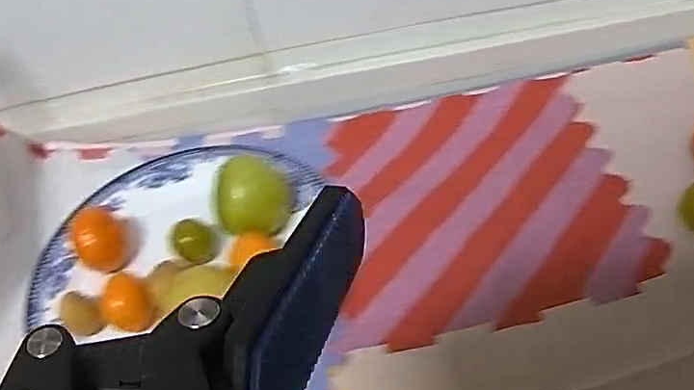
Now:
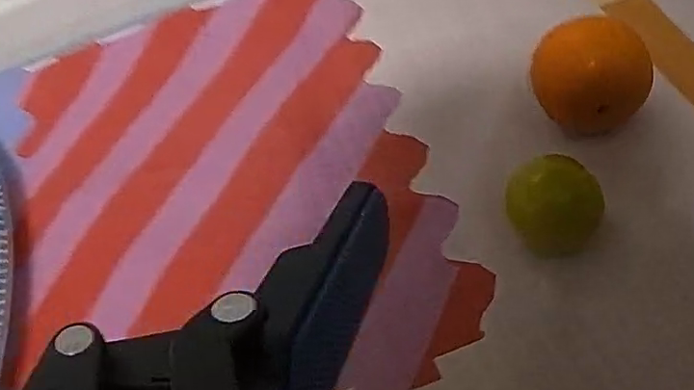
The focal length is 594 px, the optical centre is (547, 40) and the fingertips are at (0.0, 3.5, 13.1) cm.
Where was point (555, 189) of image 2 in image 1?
out of view
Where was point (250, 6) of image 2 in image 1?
[507, 96]
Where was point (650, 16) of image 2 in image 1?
out of view
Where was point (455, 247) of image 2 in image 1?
[650, 230]
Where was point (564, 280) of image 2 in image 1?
out of view
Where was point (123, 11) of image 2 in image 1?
[413, 91]
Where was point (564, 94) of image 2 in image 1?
out of view
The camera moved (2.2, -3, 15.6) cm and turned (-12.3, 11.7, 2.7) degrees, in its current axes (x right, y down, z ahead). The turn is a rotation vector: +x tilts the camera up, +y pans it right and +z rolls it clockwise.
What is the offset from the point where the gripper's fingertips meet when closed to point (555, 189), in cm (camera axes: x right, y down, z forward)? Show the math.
Same point in image 1: out of view, so can't triangulate
Depth ≈ 16.5 cm
Right of the camera ≈ 0.2 cm
Down from the camera ≈ 4.3 cm
Offset = (right, down, depth) − fingertips = (0.2, 4.3, 16.5) − (0.0, 3.5, 13.1) = (0.2, 0.8, 3.4) cm
Between the fingers? no
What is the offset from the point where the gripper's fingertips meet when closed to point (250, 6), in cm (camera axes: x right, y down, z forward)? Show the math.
Same point in image 1: (507, 96)
Lens distortion: too large to triangulate
Depth ≈ 24.4 cm
Right of the camera ≈ -13.4 cm
Down from the camera ≈ -1.5 cm
Offset = (right, down, depth) − fingertips = (-13.4, -1.5, 24.4) − (0.0, 3.5, 13.1) = (-13.4, -5.0, 11.3) cm
Between the fingers? no
